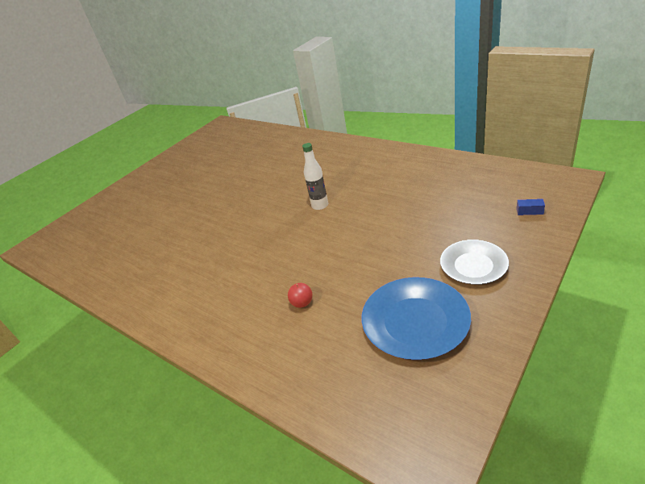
[request] If I'm looking through this camera, how far away is the block at (530, 206)?
[reply] Seen from the camera, the block at (530, 206) lies at a depth of 135 cm.
[request] If I'm looking through this camera, how far away is the spot at pixel (228, 397)?
[reply] The range from the camera to the spot at pixel (228, 397) is 107 cm.
[request] Which one is deeper in the image, the plate at (416, 318) or the bottle at (314, 179)?
[reply] Comparing how far the bottle at (314, 179) and the plate at (416, 318) are from the camera, the farther is the bottle.
[request] For this image, determine the depth of the spot at pixel (451, 257).
[reply] From the look of it, the spot at pixel (451, 257) is 127 cm from the camera.
[request] Which has more distance from the camera: the spot at pixel (293, 121) or the spot at pixel (401, 311)?
[reply] Comparing the spot at pixel (293, 121) and the spot at pixel (401, 311), the more distant object is the spot at pixel (293, 121).
[request] How far is the spot at pixel (421, 260) from me, looking through this camera?
[reply] The range from the camera to the spot at pixel (421, 260) is 130 cm.
[request] distance from camera to the spot at pixel (374, 296)?
[reply] Looking through the camera, the spot at pixel (374, 296) is about 119 cm away.
[request] Can you measure the bottle at (314, 179) to the spot at pixel (474, 277)?
[reply] Straight-line distance, the bottle at (314, 179) to the spot at pixel (474, 277): 60 cm.
